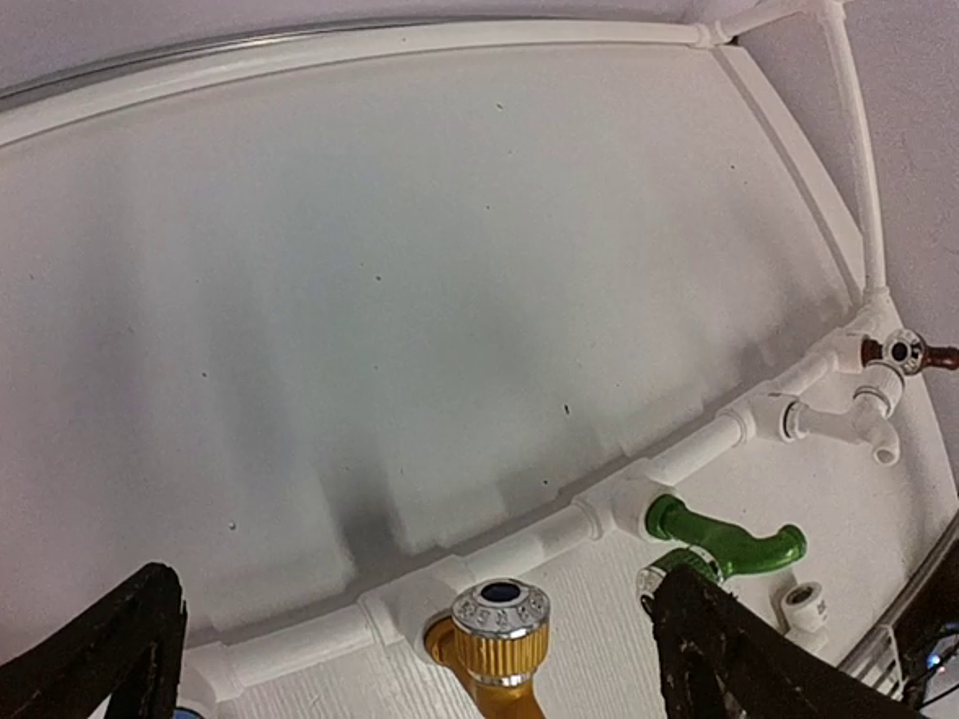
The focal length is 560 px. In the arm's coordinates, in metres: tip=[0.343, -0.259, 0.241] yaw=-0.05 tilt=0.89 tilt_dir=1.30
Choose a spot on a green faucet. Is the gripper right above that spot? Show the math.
Green faucet: pixel (739, 555)
Where the gripper would land: (320, 561)
Offset right in the picture ~ 0.194 m
Offset up in the picture ~ -0.006 m
Picture right, in the arm's axes = (cos(yaw), sin(yaw)) = (cos(-0.05), sin(-0.05)) = (0.999, -0.050)
Picture up, in the arm's axes = (-sin(yaw), cos(yaw)) = (0.050, 0.999)
Move = offset right * picture right + offset up * picture up = 0.194 * (0.999, -0.050) + (-0.006) * (0.050, 0.999) = (0.194, -0.016) m
Goal = tip + move = (0.343, -0.259) + (0.194, -0.016) = (0.537, -0.275) m
Length of the move = sqrt(0.194**2 + (-0.016)**2) = 0.195 m
Lined up (within 0.02 m)? 0.195 >= 0.02, so no
